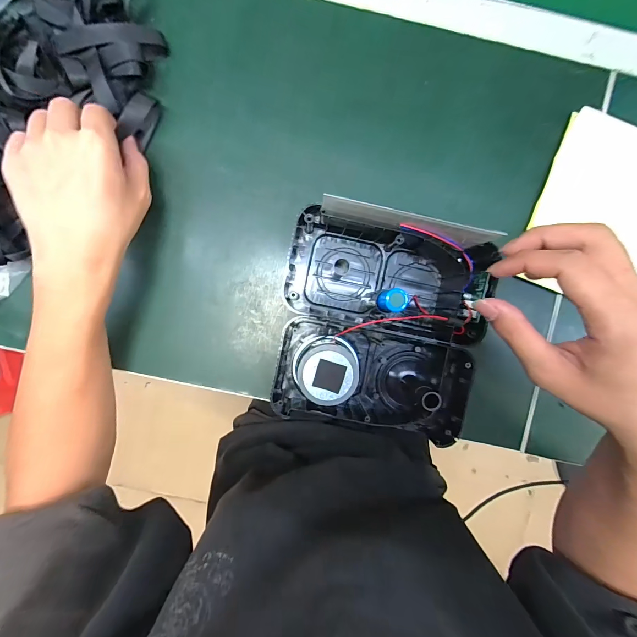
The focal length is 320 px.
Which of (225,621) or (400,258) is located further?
(400,258)

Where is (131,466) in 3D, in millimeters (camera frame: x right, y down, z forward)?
(-658, 519, 1139)

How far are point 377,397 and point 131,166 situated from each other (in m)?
0.314

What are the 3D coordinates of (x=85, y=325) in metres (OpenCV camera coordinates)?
(-0.184, 0.006, 0.257)

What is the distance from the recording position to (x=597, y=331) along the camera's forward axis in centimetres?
18.2

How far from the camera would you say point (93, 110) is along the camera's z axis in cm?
24.9

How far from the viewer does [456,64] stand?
1.087ft

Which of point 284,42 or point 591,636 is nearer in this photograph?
point 591,636

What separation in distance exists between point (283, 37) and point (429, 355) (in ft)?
1.194

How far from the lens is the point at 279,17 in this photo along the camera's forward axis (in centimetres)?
33.2

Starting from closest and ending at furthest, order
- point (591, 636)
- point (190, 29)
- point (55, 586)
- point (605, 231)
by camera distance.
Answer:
point (605, 231)
point (55, 586)
point (591, 636)
point (190, 29)

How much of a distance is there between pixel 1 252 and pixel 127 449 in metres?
1.058

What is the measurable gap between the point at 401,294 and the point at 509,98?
0.259m

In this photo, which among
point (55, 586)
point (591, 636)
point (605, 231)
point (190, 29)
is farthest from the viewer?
point (190, 29)

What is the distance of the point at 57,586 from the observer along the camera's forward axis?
0.699 ft

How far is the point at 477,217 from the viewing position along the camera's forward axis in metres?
0.330

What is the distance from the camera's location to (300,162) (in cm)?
35.5

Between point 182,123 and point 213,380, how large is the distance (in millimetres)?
256

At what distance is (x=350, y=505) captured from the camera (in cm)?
34.6

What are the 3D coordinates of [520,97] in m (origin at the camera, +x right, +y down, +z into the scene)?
(0.207, -0.226, 0.332)

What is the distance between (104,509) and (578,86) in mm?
592

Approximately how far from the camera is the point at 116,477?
3.705 feet

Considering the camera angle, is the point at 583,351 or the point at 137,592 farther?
the point at 137,592
